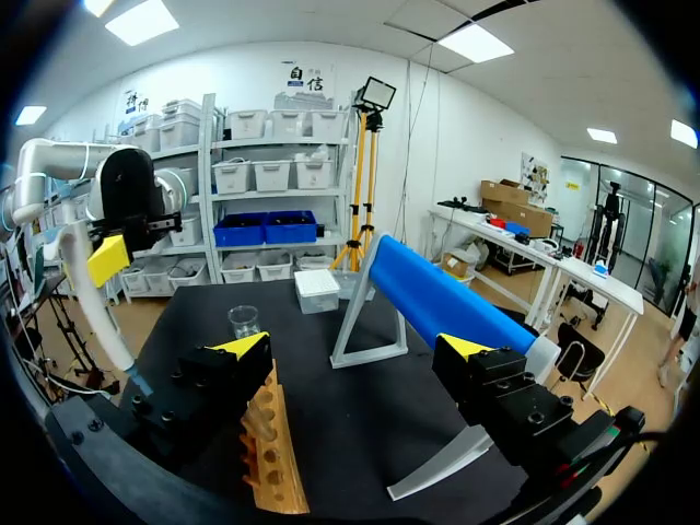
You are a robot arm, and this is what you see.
Point (369, 140) or point (487, 137), farther from camera?

Ranking point (369, 140) and point (487, 137) by depth, the farther comes out as point (487, 137).

Tell me the distance between the camera and point (447, 301).

The image puts point (447, 301) at a depth of 0.20 m.

Compared with point (524, 152), is point (276, 243) farther from the camera? True or false?

False.

What is the depth value of point (462, 244)?

The estimated depth of point (462, 244) from the camera is 3.06 m.

Estimate the camera's range to point (365, 377).

From where the picture was taken, point (365, 377) is about 0.40 m away.

Kindly provide the distance between point (365, 377) and point (369, 140).

The distance of point (365, 377) from point (369, 140) is about 2.27 m.

